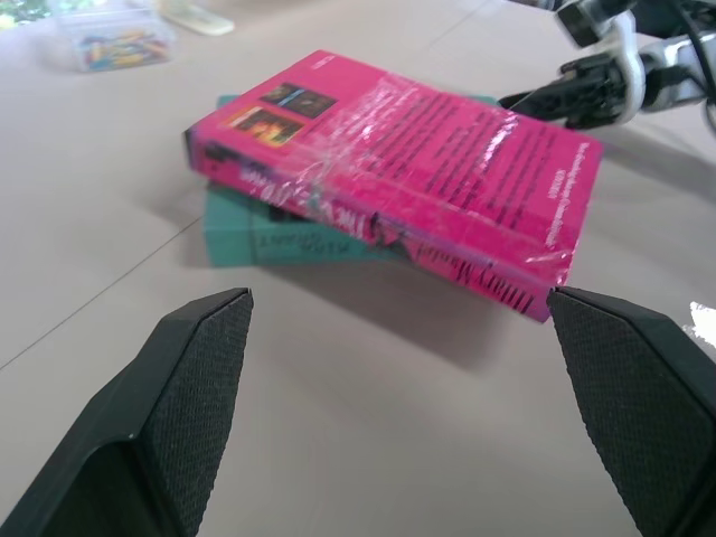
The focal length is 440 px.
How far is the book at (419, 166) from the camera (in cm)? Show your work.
Physical size ≈ 22.1 cm
Edges: (246, 93), (578, 235)
Apparent size = √((578 - 246)² + (235 - 93)²) = 361 px
Depth = focal length × physical size / apparent size = 440 × 22.1 / 361 = 26.9 cm
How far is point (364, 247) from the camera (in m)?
0.260
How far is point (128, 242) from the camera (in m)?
0.263
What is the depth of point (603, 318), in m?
0.080
